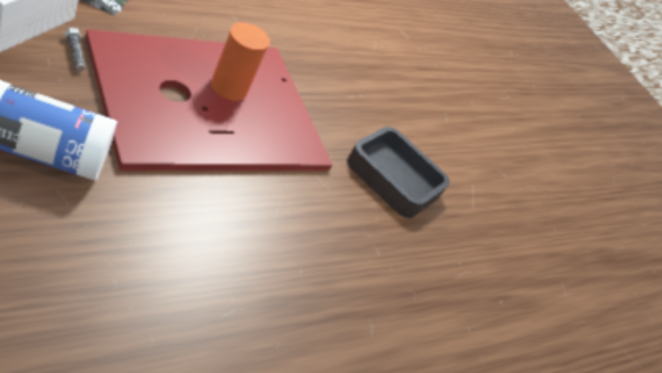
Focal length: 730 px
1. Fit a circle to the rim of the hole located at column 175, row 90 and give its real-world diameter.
0.030 m.
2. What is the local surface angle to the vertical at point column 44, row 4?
0°.
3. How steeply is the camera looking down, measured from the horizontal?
40°.
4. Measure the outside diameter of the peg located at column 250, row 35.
0.038 m.
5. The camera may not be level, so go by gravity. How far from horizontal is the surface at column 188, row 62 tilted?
0°.
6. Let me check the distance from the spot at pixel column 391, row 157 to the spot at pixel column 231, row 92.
0.176 m.
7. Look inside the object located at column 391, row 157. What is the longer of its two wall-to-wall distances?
0.078 m.
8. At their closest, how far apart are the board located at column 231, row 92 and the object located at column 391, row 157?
0.025 m.
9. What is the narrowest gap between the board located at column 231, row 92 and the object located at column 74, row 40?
0.006 m.
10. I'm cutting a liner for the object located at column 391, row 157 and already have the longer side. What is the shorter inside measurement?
0.060 m.
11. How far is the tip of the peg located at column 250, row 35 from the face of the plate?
0.063 m.
